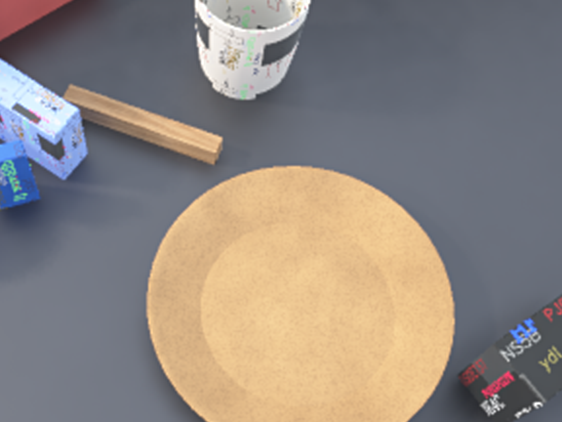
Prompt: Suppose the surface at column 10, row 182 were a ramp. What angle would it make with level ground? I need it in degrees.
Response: 90 deg

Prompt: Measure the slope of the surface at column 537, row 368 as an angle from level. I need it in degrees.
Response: 0 deg

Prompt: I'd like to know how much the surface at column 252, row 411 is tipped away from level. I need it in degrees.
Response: 27 deg

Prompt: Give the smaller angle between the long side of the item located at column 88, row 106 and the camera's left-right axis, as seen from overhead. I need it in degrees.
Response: 19 deg

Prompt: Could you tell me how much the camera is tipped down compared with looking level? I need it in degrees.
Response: 62 deg

